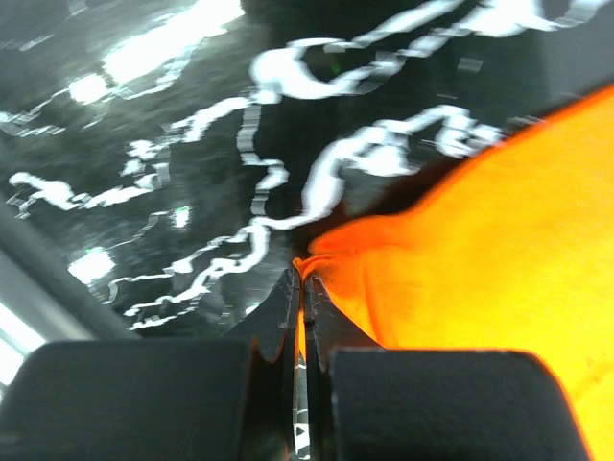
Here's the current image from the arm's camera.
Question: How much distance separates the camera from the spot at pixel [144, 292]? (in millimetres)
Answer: The depth is 173mm.

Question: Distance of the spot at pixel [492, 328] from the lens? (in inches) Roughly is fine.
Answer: Close to 7in.

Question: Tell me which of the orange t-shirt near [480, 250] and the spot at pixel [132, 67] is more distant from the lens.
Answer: The orange t-shirt near [480, 250] sits farther back.

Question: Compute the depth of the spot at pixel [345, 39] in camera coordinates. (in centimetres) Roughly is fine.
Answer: Looks like 13cm.

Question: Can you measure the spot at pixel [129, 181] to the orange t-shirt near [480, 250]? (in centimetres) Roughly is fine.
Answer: roughly 15cm

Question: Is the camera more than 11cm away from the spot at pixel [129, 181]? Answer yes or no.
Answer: Yes

